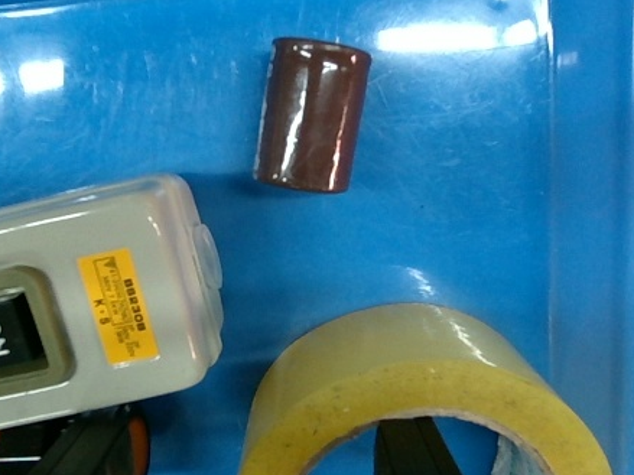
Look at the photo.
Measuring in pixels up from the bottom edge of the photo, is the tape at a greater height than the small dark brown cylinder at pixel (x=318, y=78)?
no
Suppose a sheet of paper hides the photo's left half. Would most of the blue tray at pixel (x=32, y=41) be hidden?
yes
